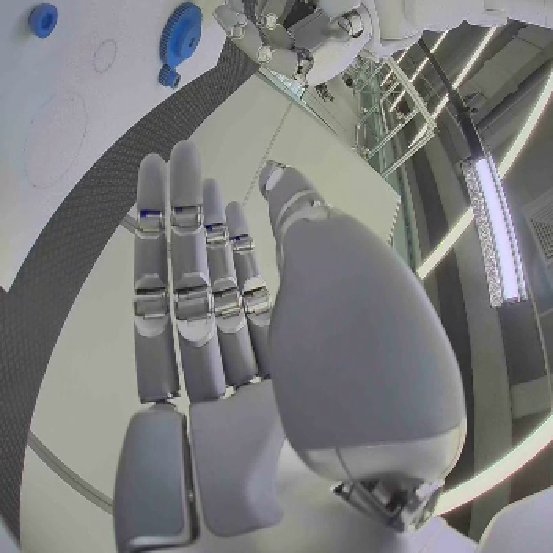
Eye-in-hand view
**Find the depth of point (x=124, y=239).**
roughly 0.89 m

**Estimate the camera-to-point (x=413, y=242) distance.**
roughly 2.05 m

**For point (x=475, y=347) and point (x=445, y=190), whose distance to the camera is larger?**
point (x=445, y=190)

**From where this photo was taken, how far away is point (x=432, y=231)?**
roughly 1.96 m

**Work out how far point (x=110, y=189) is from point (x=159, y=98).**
roughly 0.11 m

